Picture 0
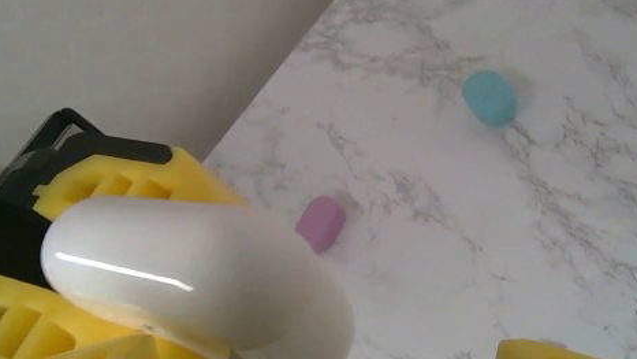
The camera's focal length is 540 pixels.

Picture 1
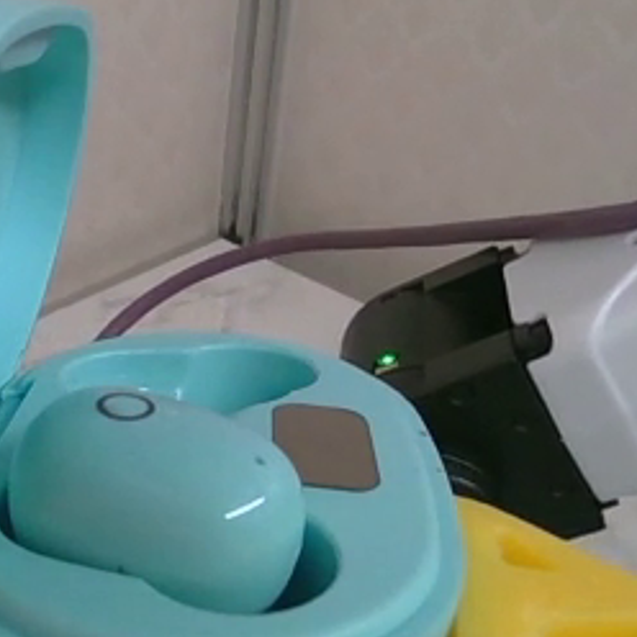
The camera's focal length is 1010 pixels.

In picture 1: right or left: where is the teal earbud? Left
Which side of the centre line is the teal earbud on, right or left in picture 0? Right
